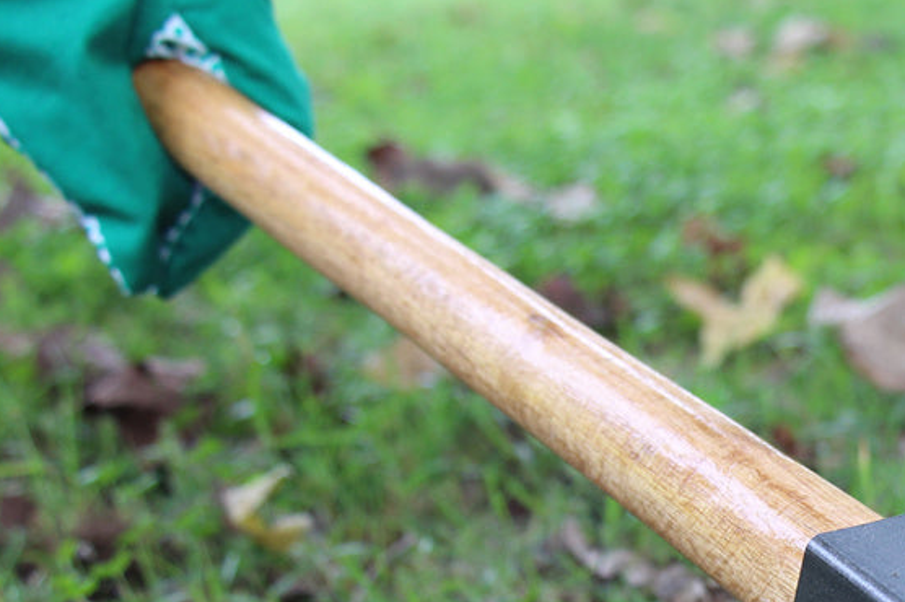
Which is the more faraway one, the garden hand fork or the fallen leaf at pixel (477, 178)? Answer in a sentence.
Answer: The fallen leaf is deeper.
How far from the garden hand fork at pixel (695, 492) is the fallen leaf at pixel (477, 178)? In inches, please. Tell me briefly.
Answer: Somewhere around 23.9in.
